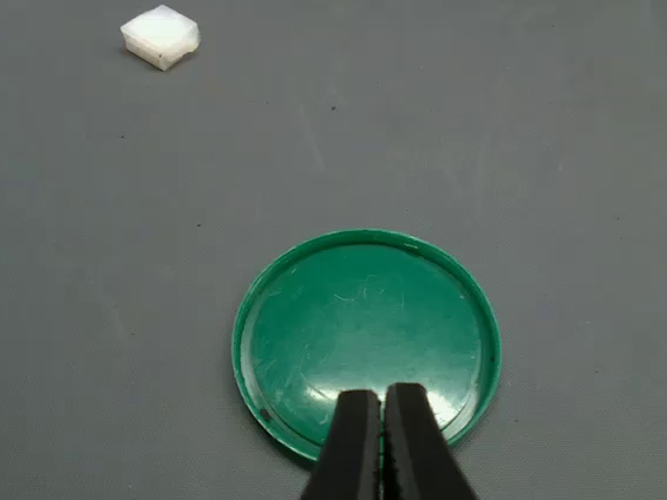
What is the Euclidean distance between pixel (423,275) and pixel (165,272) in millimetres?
93 millimetres
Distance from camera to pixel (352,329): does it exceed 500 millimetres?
No
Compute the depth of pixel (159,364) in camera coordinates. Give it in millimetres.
241 millimetres
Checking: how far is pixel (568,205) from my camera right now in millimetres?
273 millimetres
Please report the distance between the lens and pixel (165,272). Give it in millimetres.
261 millimetres
